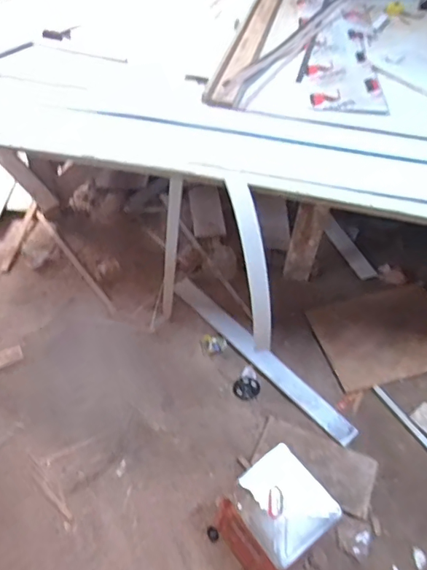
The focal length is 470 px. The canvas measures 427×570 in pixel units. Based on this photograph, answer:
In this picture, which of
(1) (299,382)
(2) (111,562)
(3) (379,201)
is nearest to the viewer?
(3) (379,201)

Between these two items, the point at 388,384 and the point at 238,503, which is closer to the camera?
the point at 238,503

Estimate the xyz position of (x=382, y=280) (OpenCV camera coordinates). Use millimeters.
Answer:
(816, -21, 2264)

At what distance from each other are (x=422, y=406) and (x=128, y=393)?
1.137 metres

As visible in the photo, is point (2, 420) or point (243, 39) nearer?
point (2, 420)

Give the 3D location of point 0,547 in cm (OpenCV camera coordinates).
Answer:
(-64.7, 79.6, 140.6)

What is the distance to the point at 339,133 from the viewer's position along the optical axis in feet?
4.900

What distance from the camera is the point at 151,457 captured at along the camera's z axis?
1658 millimetres

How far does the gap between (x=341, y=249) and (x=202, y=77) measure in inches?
42.23

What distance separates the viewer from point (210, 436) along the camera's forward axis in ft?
5.752

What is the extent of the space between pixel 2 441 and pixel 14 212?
1360 millimetres

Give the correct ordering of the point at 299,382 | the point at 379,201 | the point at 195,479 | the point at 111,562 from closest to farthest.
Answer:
1. the point at 379,201
2. the point at 111,562
3. the point at 195,479
4. the point at 299,382

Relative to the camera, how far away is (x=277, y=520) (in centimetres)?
126.8

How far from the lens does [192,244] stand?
236.0 cm

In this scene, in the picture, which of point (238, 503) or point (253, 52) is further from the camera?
point (253, 52)

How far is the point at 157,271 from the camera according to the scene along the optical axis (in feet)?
7.393

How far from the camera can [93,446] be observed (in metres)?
1.673

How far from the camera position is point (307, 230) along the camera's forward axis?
6.824 ft

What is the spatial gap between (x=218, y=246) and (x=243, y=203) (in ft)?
3.442

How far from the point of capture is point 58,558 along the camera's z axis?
4.577 ft

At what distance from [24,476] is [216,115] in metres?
1.381

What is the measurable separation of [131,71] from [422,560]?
1.988 meters

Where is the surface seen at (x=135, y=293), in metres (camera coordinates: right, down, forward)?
(-0.370, 0.041, 2.192)
